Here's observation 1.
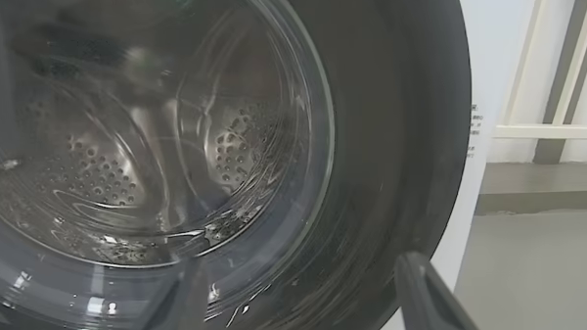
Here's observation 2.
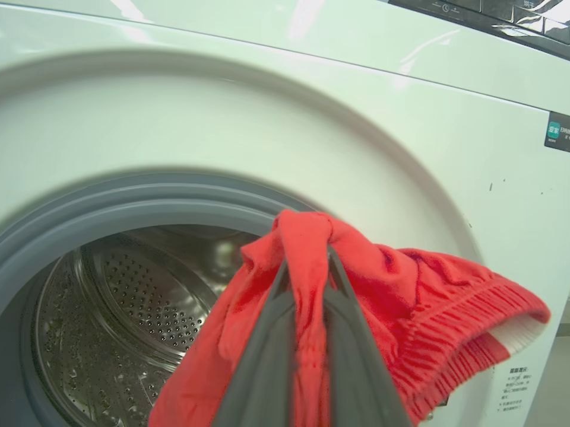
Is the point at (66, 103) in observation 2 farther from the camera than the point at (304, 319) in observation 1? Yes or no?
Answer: No.
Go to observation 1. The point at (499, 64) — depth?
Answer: 0.347 m.
